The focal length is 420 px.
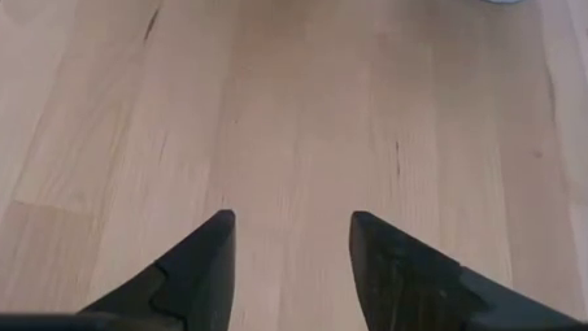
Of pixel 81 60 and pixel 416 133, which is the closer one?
pixel 81 60

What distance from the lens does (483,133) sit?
0.970ft

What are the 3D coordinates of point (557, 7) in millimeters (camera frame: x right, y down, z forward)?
(214, -130, 369)

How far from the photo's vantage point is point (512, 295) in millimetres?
69

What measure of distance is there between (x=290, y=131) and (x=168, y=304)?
19.6 cm

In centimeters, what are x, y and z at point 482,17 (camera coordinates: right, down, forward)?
(14.2, -11.3, 33.9)

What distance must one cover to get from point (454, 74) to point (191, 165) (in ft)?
0.65

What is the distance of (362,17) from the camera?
30.3 centimetres

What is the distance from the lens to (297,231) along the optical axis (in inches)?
9.05

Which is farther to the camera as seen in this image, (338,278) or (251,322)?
(338,278)

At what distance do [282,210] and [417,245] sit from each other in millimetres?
147

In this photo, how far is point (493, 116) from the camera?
11.97 inches

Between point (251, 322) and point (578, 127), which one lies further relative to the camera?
point (578, 127)

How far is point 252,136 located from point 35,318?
0.21 m

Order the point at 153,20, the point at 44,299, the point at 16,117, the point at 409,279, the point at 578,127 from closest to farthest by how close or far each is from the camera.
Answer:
the point at 409,279
the point at 44,299
the point at 16,117
the point at 153,20
the point at 578,127

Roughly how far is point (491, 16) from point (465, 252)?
0.633 feet

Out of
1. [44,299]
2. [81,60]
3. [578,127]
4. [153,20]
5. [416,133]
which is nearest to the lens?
[44,299]

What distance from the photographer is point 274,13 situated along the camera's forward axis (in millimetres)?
281

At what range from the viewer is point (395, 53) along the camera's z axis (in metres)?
0.30

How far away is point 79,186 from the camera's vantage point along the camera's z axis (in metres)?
0.20

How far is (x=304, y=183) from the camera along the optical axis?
9.51 inches

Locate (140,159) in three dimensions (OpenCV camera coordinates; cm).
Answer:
(-8.1, -0.3, 21.8)

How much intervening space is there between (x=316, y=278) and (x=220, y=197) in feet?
0.22
